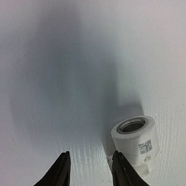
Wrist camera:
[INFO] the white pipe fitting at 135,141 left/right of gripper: right
